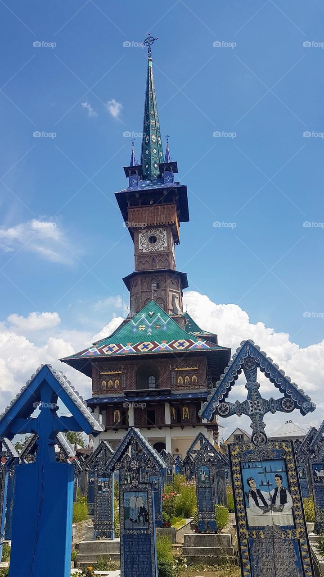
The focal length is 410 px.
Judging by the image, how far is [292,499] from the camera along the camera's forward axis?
6746 mm

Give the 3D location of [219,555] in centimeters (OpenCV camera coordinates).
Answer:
(149, 690, 1062)

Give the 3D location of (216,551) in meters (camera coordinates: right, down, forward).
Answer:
(1.42, 6.89, 10.74)

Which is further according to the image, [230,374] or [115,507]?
[115,507]

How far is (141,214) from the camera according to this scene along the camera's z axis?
4756 centimetres

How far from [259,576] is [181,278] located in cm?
4175

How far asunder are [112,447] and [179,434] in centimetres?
564

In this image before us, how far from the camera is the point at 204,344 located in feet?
116

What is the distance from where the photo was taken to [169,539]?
452 inches

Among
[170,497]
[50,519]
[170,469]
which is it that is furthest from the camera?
[170,469]

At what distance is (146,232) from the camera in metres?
47.3

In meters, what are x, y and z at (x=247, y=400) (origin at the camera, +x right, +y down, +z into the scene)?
(1.58, 2.07, 7.59)

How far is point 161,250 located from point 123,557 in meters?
39.6

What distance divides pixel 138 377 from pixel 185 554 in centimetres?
2724

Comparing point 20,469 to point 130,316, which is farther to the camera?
point 130,316

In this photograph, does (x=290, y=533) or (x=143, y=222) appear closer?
(x=290, y=533)

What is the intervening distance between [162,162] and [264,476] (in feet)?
171

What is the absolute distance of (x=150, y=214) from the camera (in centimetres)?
4738

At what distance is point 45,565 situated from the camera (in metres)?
5.57

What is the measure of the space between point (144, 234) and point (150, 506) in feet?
133

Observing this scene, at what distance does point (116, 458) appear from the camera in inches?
390

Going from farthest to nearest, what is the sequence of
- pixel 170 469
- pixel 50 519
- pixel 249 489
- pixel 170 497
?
pixel 170 469 → pixel 170 497 → pixel 249 489 → pixel 50 519

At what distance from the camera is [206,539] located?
36.0 feet
